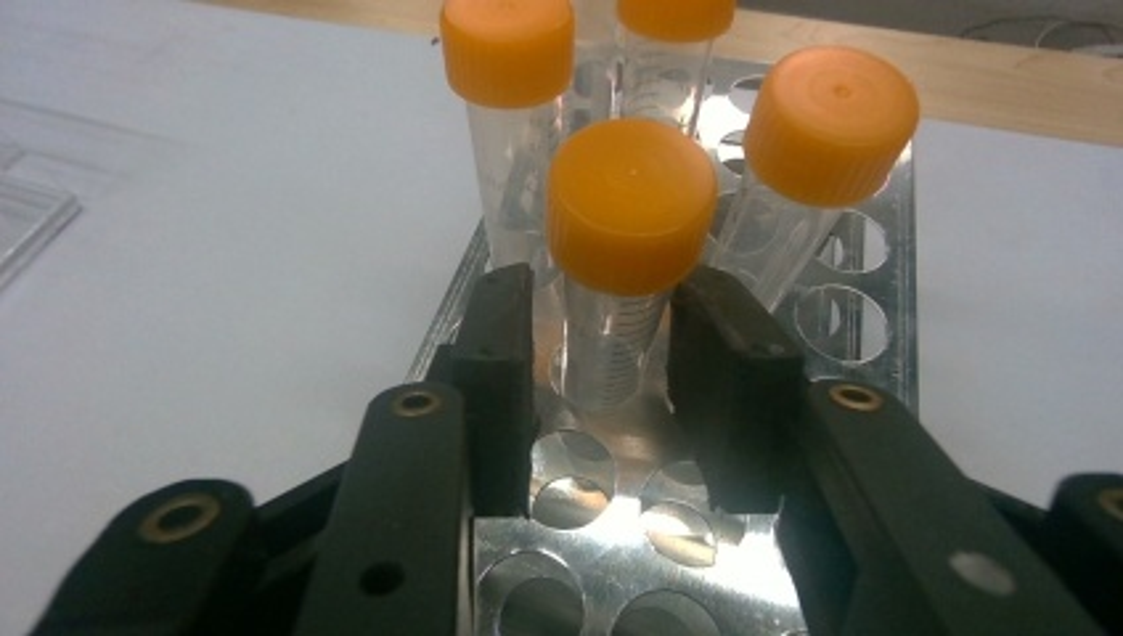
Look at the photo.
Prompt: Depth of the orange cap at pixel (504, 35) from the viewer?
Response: Somewhere near 8.4 cm.

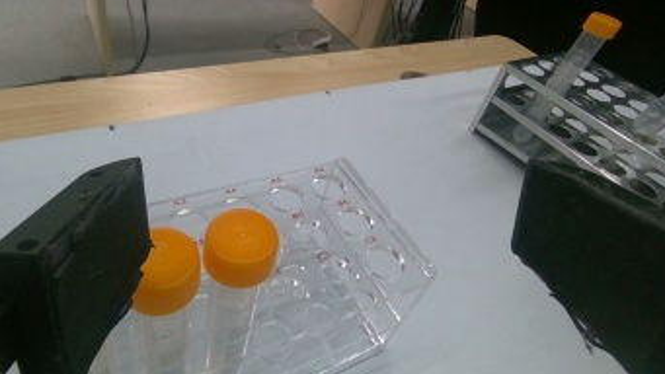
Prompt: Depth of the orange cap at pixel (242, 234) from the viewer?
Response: Somewhere near 11.8 cm.

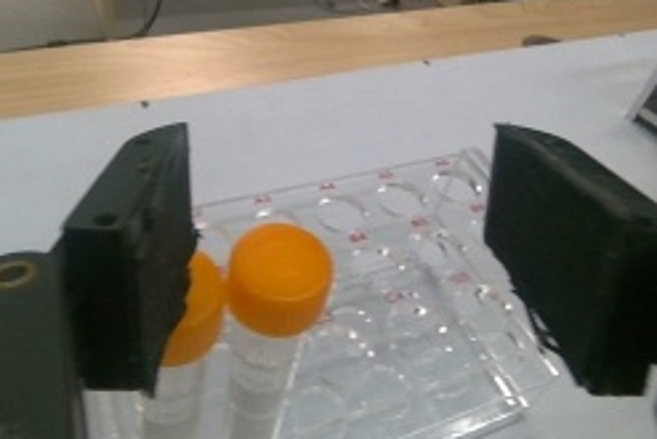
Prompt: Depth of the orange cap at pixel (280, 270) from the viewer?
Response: Somewhere near 11.1 cm.

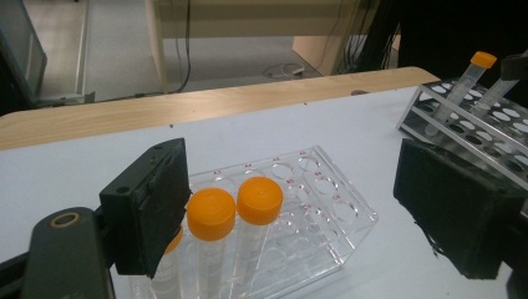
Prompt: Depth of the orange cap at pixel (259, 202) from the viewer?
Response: Somewhere near 11.9 cm.

